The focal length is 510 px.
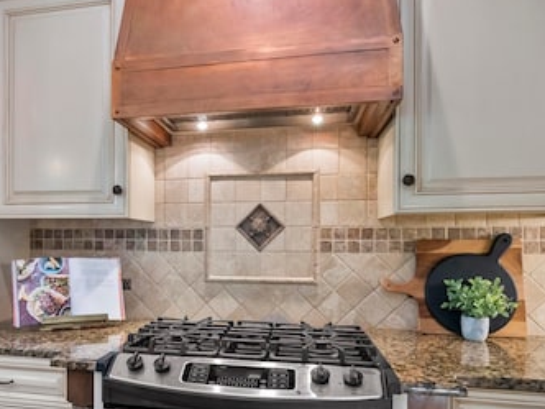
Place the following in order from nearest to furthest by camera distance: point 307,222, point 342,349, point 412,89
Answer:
1. point 342,349
2. point 412,89
3. point 307,222

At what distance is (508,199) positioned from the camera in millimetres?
1826

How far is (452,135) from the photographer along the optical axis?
185 centimetres

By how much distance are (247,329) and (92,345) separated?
1.87 ft

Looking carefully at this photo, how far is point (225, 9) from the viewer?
5.57 feet

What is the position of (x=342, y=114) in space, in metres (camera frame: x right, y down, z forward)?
(0.24, -0.32, 1.97)

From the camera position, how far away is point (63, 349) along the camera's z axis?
1549 millimetres

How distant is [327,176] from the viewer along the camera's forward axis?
88.2 inches

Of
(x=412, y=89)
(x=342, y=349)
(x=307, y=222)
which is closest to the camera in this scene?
(x=342, y=349)

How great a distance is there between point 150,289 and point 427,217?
3.93 ft

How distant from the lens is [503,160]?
184 cm

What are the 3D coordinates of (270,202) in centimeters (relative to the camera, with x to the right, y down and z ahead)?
(-2, 0, 225)

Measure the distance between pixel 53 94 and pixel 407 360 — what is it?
5.30 ft

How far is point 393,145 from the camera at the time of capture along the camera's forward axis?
1884 millimetres

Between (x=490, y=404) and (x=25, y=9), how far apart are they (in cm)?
213

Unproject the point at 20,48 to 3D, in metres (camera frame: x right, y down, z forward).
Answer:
(-1.03, -0.64, 2.01)

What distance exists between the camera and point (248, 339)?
5.55 feet

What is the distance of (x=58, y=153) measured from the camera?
6.45 feet

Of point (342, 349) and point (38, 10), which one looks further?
point (38, 10)

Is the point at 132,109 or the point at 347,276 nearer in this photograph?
the point at 132,109

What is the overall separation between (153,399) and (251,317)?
850 millimetres

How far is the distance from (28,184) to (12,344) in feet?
2.26

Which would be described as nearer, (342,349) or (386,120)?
(342,349)
